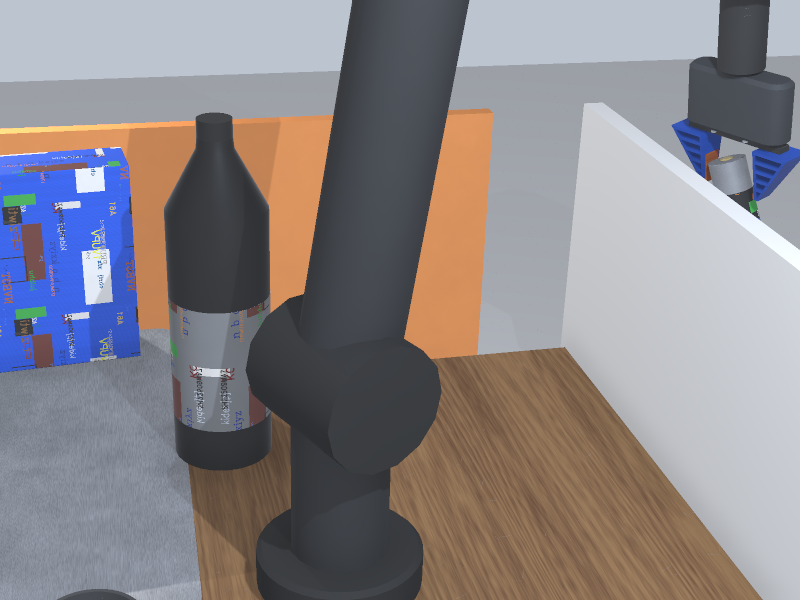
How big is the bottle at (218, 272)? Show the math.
Real size ≈ 31.6 cm
Endpoints: (212, 113), (226, 469)
Apparent size = √((226 - 212)² + (469 - 113)²) = 356 px
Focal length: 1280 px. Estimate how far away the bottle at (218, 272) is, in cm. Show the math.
Distance from the camera = focal length × real size / apparent size = 1280 × 31.6 / 356 = 113.6 cm
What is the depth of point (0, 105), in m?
5.06
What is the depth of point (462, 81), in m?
5.60
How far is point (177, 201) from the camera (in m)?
1.05
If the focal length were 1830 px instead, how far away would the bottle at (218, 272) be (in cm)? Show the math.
Distance from the camera = focal length × real size / apparent size = 1830 × 31.6 / 356 = 162.4 cm
